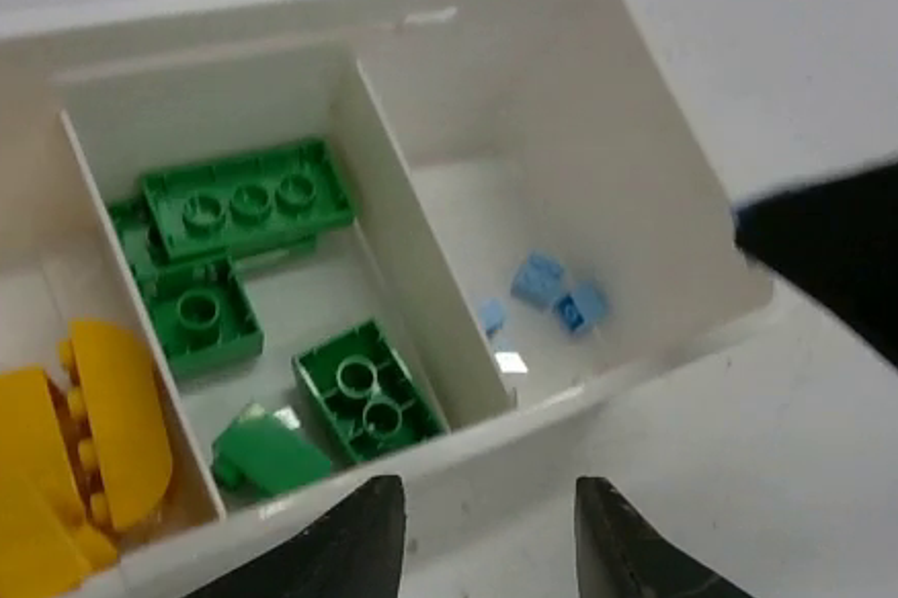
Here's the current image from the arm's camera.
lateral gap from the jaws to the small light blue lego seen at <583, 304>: 2.6 centimetres right.
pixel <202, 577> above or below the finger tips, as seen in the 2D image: Below.
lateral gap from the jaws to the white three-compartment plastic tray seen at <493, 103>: 0.8 centimetres left.
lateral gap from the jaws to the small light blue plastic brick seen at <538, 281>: 0.9 centimetres right.
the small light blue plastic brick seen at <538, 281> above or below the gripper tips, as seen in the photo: Above.
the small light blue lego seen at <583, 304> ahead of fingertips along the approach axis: 14.6 centimetres.
